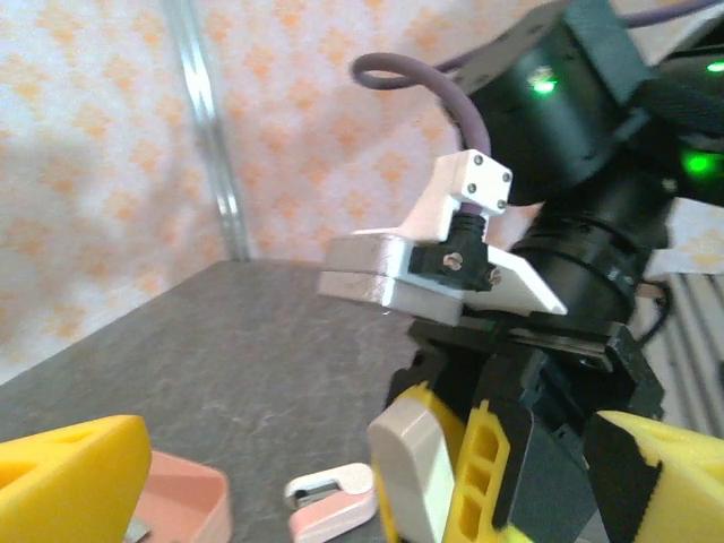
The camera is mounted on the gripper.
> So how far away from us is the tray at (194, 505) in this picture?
0.338 metres
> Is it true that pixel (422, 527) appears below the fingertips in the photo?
yes
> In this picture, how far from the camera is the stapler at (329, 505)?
0.303 metres
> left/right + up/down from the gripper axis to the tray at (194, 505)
0.128 metres to the left, 0.235 metres down
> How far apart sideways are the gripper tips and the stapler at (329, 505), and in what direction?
0.022 metres to the left
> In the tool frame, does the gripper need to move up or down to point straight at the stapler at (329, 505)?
down
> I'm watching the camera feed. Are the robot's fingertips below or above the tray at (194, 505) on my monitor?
above
